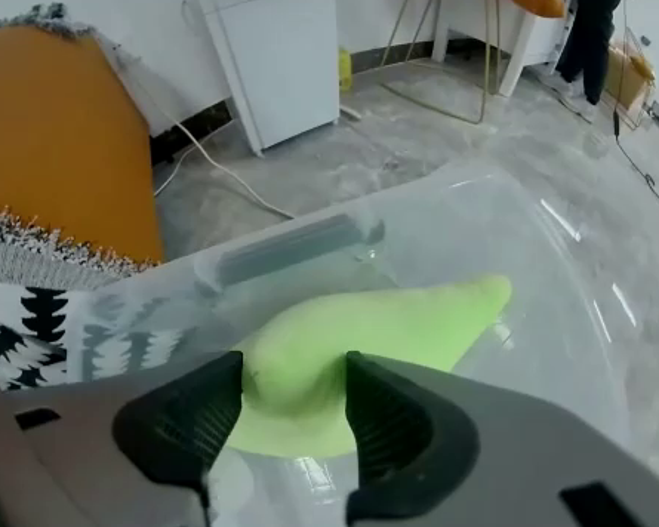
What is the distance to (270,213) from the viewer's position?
0.538m

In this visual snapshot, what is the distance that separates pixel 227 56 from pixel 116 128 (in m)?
0.291

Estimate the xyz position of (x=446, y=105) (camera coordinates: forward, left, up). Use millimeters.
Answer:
(725, -478, 599)

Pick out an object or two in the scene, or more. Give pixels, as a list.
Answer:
- storage bin (292, 243)

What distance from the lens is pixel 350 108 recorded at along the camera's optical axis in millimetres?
683

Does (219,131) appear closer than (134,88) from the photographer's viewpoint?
No

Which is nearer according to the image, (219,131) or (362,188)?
(362,188)

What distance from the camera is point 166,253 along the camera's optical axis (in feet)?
1.631

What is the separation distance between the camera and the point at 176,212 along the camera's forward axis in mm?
552

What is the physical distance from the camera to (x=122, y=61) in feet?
1.056

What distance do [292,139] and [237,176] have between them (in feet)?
0.717

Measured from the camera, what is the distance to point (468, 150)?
0.619m

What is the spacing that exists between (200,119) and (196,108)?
0.044 m

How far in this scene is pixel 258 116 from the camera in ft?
1.658

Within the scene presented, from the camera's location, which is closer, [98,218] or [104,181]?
[98,218]

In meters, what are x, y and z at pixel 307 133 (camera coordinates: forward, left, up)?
(0.661, 0.063, 0.422)

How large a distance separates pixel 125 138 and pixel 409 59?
1.342 metres

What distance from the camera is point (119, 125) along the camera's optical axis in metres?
0.312
